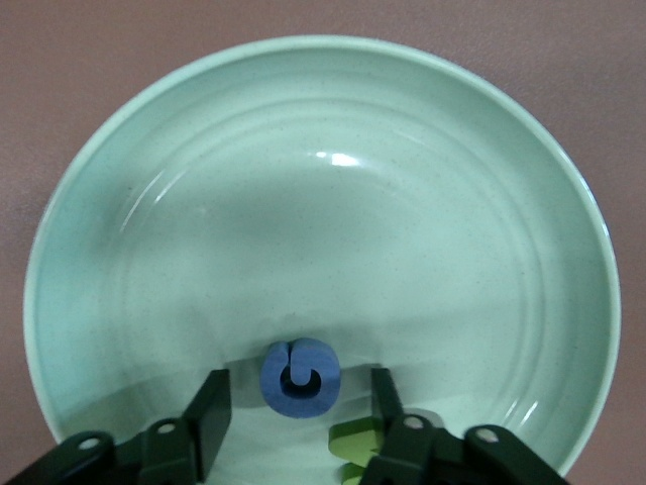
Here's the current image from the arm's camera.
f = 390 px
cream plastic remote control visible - No.
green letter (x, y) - <353, 442>
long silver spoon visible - No.
